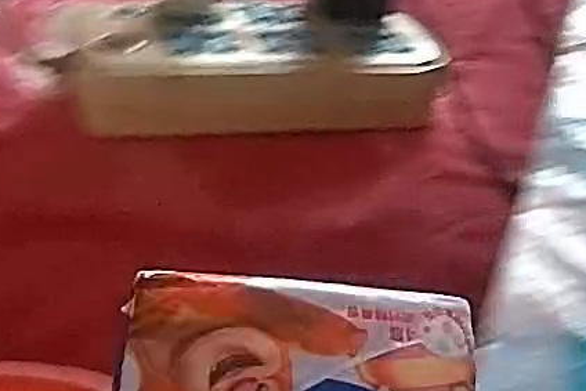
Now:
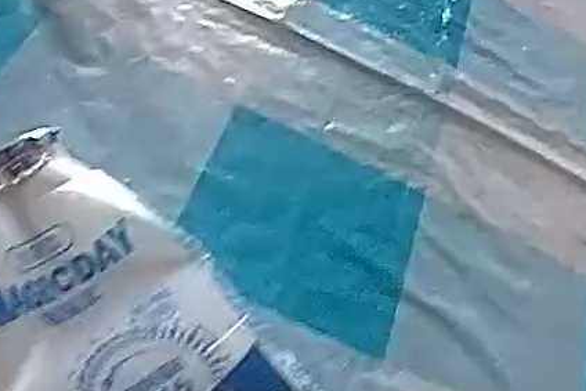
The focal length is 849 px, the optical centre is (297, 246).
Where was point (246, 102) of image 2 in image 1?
out of view
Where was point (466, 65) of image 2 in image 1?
out of view
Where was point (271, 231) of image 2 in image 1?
out of view
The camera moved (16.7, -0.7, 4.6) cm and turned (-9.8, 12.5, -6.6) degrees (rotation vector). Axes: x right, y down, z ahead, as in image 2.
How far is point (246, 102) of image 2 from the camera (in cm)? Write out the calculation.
Same point in image 1: out of view, so can't triangulate
Estimated depth ~ 22.1 cm
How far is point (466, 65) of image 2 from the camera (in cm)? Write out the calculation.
Same point in image 1: out of view, so can't triangulate
Estimated depth ~ 26.4 cm
